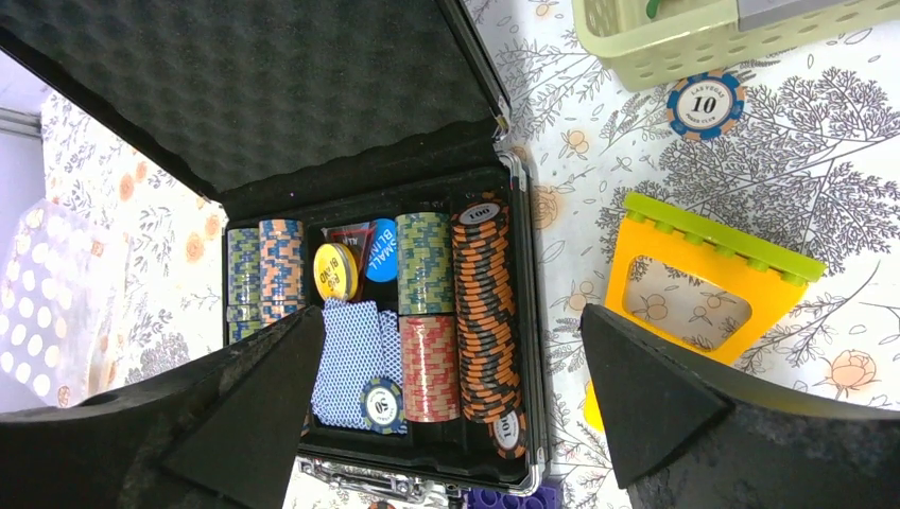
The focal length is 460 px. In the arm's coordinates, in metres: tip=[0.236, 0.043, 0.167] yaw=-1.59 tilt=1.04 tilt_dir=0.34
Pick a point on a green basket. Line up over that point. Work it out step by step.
Green basket: pixel (673, 47)
Where the gripper would land: (587, 302)
Error right in the picture ≈ 0.060 m
Error up in the picture ≈ 0.127 m
Picture right, in the arm's axes = (cos(yaw), sin(yaw)) = (cos(-1.59), sin(-1.59)) = (-0.019, -1.000)
Picture up, in the arm's axes = (-sin(yaw), cos(yaw)) = (1.000, -0.019)
Move = error right × picture right + error up × picture up = 0.060 × (-0.019, -1.000) + 0.127 × (1.000, -0.019) = (0.126, -0.062) m
Target = tip + move = (0.236, 0.043) + (0.126, -0.062) = (0.362, -0.019) m
Distance to move = √(0.126² + (-0.062)²) = 0.140 m
Lined up already (within 0.02 m)? 0.140 ≥ 0.02, so no
